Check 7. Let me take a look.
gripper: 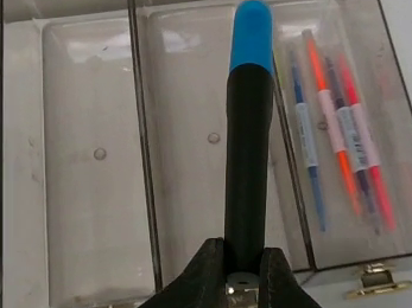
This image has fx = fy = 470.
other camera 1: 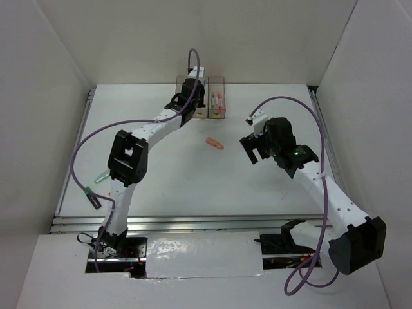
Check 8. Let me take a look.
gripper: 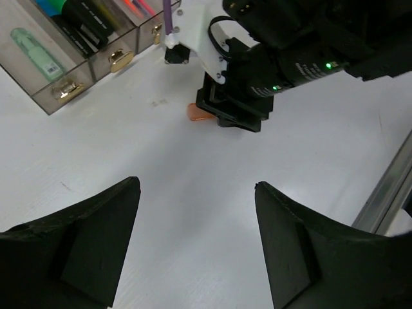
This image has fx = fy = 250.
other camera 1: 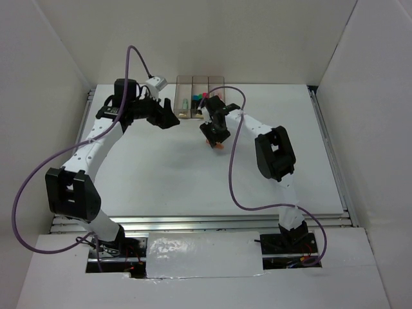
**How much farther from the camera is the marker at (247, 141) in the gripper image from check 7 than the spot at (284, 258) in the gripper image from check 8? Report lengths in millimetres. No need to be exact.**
60 millimeters

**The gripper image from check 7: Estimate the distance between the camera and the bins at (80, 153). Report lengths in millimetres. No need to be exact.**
333 millimeters

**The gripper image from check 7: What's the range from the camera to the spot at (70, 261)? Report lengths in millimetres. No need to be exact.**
303 millimeters

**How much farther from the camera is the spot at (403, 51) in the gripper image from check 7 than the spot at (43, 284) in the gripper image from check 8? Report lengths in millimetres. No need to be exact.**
287 millimeters

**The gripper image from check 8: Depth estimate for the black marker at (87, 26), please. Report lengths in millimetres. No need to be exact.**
356 millimeters

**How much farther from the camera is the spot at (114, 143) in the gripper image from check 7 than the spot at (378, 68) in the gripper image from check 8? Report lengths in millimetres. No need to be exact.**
152 millimeters

